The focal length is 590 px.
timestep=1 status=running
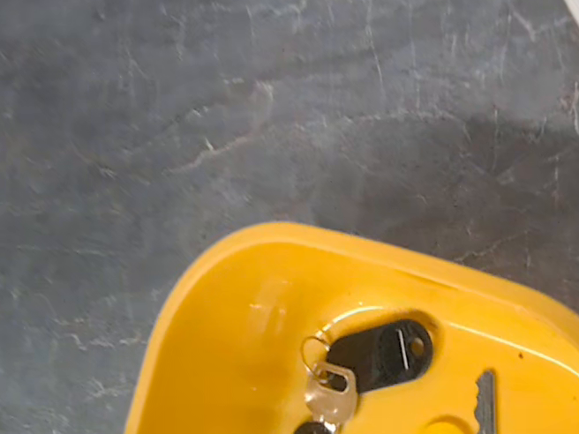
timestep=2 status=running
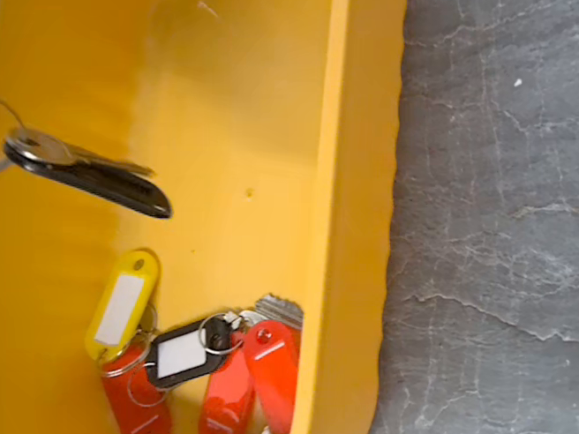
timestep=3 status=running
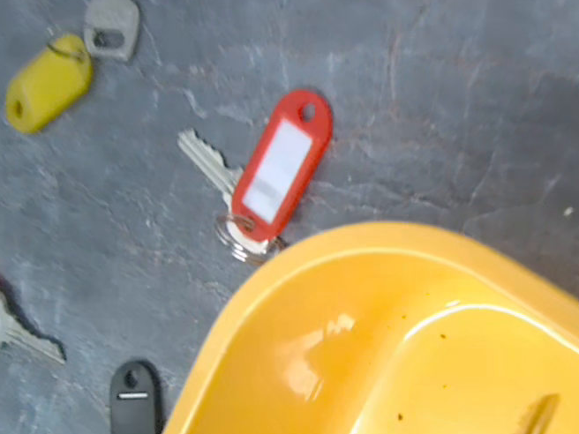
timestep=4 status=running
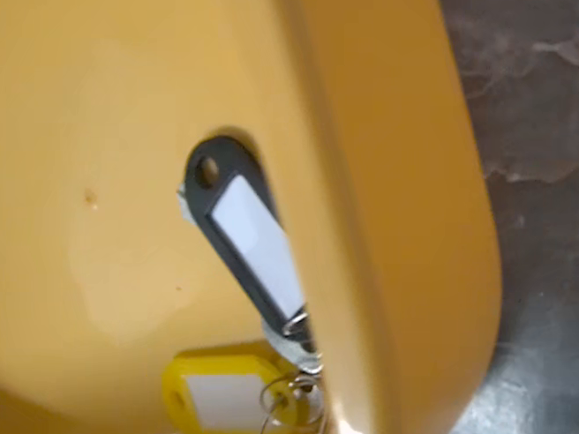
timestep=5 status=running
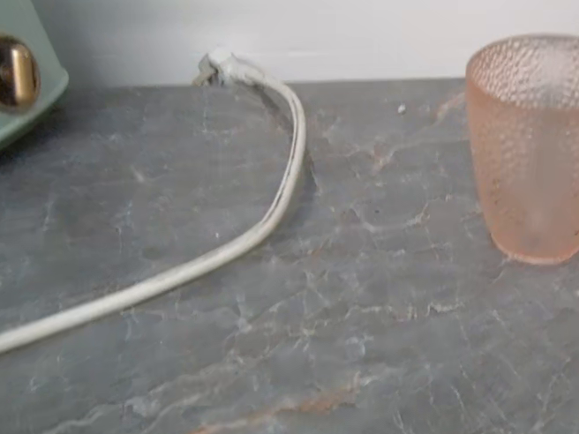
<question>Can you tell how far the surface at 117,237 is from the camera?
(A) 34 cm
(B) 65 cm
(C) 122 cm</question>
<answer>(A) 34 cm</answer>
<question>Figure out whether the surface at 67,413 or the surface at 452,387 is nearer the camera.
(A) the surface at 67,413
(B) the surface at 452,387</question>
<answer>(B) the surface at 452,387</answer>
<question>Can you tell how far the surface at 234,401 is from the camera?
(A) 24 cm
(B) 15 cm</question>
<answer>(A) 24 cm</answer>
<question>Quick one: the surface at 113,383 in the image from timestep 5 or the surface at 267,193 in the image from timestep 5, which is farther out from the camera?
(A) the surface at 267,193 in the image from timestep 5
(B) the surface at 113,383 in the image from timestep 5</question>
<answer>(A) the surface at 267,193 in the image from timestep 5</answer>
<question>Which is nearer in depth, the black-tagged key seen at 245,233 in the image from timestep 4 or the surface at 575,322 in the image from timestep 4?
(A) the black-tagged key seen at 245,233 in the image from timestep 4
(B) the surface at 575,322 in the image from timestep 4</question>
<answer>(B) the surface at 575,322 in the image from timestep 4</answer>
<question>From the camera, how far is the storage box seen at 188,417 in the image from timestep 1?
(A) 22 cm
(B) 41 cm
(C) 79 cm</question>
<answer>(A) 22 cm</answer>
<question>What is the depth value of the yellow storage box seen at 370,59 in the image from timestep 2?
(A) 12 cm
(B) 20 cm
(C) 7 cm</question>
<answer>(B) 20 cm</answer>
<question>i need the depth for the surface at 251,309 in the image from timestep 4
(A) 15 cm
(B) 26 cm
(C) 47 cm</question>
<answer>(A) 15 cm</answer>
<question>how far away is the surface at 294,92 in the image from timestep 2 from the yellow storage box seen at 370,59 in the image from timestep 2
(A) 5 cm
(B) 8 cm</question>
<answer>(B) 8 cm</answer>
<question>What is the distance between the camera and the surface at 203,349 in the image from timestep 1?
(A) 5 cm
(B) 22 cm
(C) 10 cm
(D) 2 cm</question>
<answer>(B) 22 cm</answer>
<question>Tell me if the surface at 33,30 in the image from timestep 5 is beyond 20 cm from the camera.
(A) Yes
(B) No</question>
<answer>(A) Yes</answer>
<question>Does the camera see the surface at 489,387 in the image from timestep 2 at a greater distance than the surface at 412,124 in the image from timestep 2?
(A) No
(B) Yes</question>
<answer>(A) No</answer>
